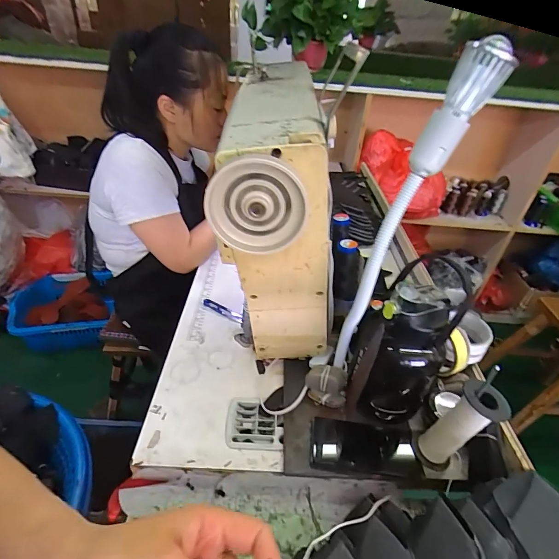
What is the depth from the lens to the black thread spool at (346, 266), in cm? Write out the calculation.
Edges: (348, 238), (345, 301)
Actual size across the view ≈ 10.6 cm
Size in pixels = √((348 − 345)² + (301 − 238)²) = 63 px
Focal length ≈ 340 px
Depth = focal length × actual size ÷ size in pixels = 340 × 10.6 ÷ 63 = 57.2 cm
